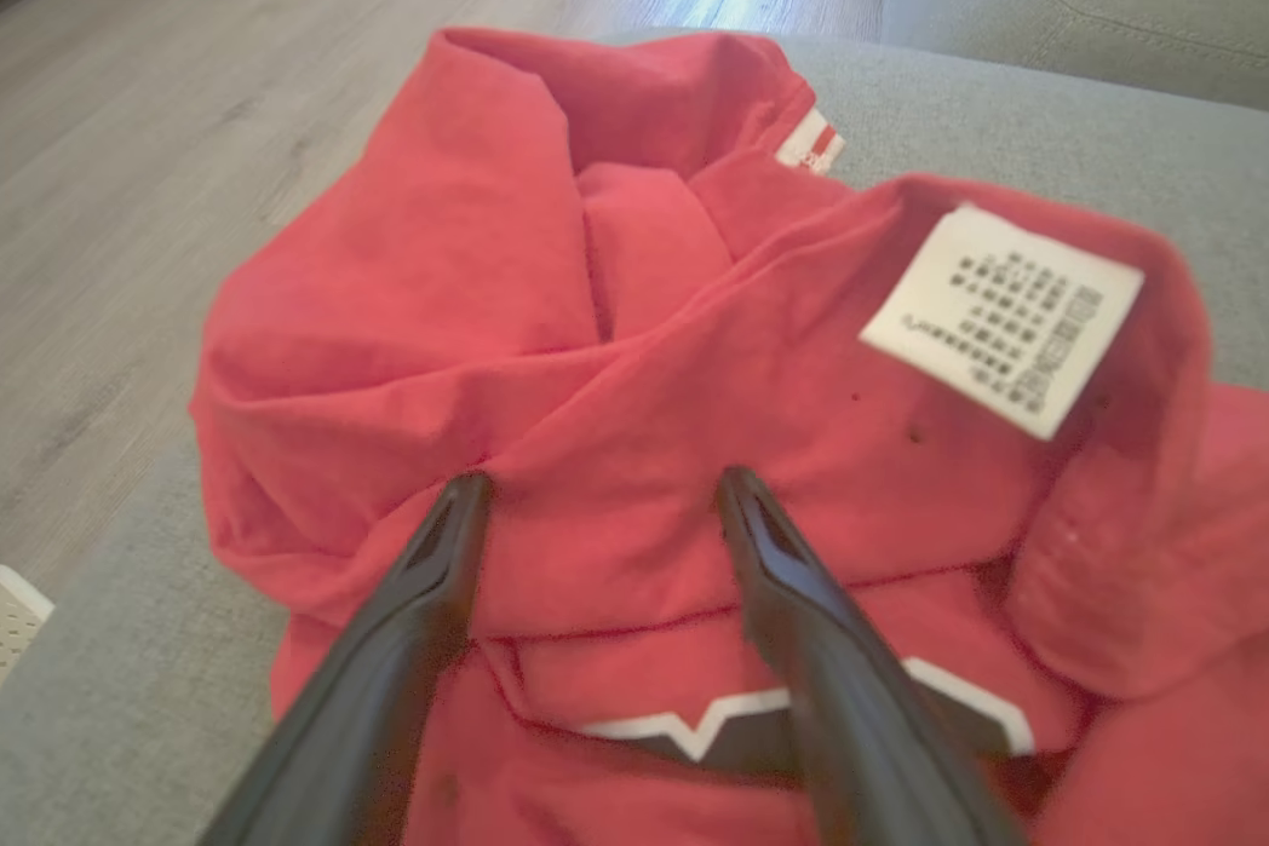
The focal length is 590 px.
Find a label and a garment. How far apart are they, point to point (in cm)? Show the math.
Label: at (1000, 317), depth ≈ 7.4 cm
Garment: at (613, 374), depth ≈ 9.1 cm
Offset across the image ≈ 4.9 cm
Depth offset = 9.1 − 7.4 = 1.7 cm
Distance = √(offset across the image² + depth offset²) = √(4.9² + 1.7²) = 5.2 cm
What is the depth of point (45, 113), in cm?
95.5
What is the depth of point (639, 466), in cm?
9.6
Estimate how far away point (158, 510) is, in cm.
15.0
